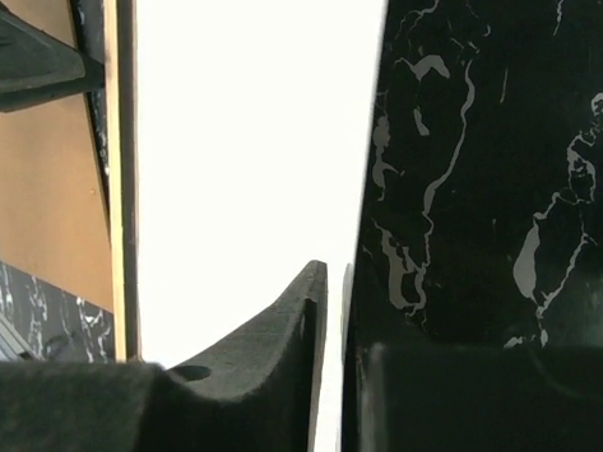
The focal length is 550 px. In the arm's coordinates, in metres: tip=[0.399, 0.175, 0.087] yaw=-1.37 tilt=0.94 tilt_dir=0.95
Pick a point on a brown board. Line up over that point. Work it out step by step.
Brown board: pixel (36, 154)
Spot straight below the gripper: (471, 222)
Offset right in the picture ≈ -0.424 m
Offset up in the picture ≈ -0.015 m (as if seen from straight overhead; perspective puts the point's pixel above the landing spot)
Picture right, in the arm's axes = (cos(yaw), sin(yaw)) = (cos(-1.37), sin(-1.37)) = (0.199, -0.980)
Picture up, in the arm's axes = (-sin(yaw), cos(yaw)) = (0.980, 0.199)
Move = offset right × picture right + offset up × picture up = -0.424 × (0.199, -0.980) + (-0.015) × (0.980, 0.199) = (-0.099, 0.413) m
Goal = tip + move = (0.399, 0.175) + (-0.099, 0.413) = (0.300, 0.588) m
Length of the move = √((-0.099)² + 0.413²) = 0.425 m
Lined up before the move (within 0.02 m)? 0.425 ≥ 0.02, so no
